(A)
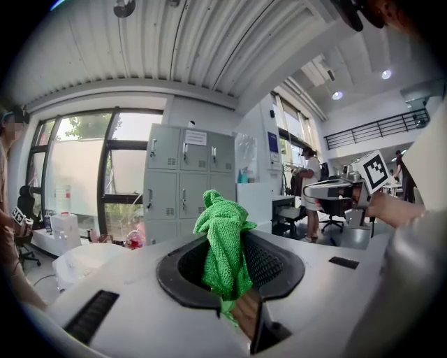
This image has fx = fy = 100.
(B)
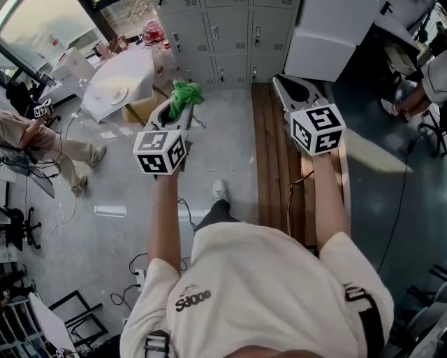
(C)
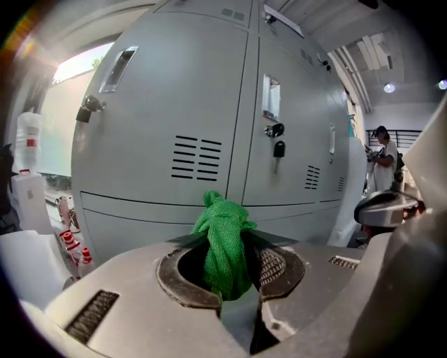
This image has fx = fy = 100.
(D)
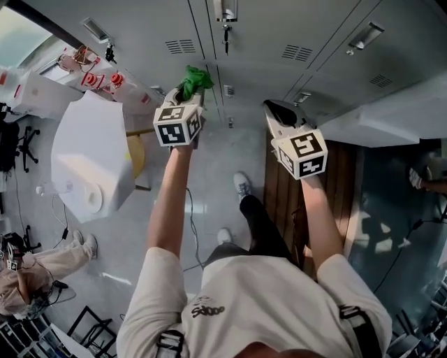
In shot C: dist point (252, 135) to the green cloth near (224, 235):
15 cm
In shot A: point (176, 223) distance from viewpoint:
88 cm
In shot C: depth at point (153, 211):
14 cm
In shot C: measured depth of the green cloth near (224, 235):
8 cm
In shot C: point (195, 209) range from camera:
15 cm
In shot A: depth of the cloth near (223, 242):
8 cm
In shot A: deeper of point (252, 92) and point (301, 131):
point (301, 131)
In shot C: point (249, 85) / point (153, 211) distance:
26 cm
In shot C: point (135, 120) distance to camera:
11 cm
